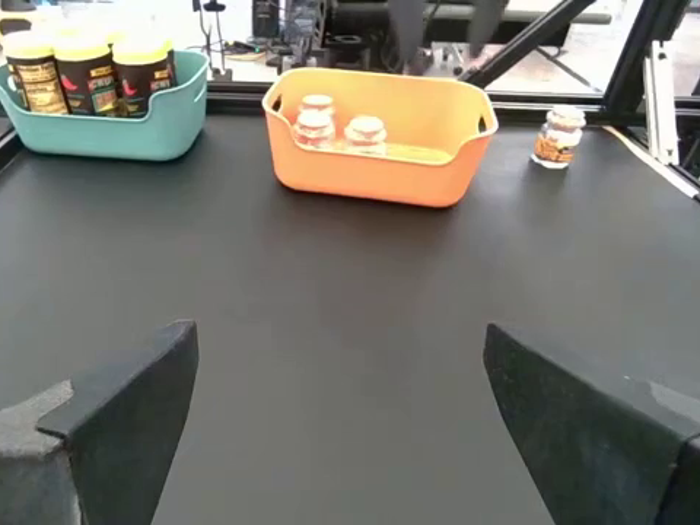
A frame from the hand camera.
In real life, the one that is shorter in length out of the jar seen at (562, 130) and the orange tray seen at (435, 111) is the jar.
For horizontal centring in the image, the jar has to move to the left.
The jar, as compared with the orange tray seen at (435, 111), is found further to the right in the image.
